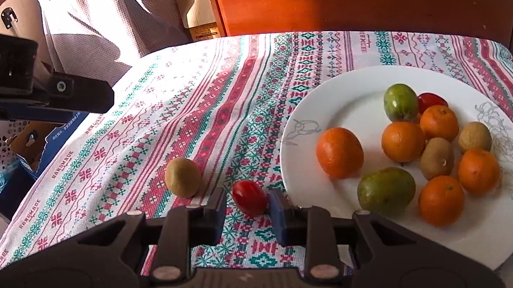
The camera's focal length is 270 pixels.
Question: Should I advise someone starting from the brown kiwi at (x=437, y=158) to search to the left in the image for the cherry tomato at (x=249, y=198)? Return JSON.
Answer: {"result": "yes"}

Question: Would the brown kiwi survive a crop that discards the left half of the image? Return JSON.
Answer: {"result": "yes"}

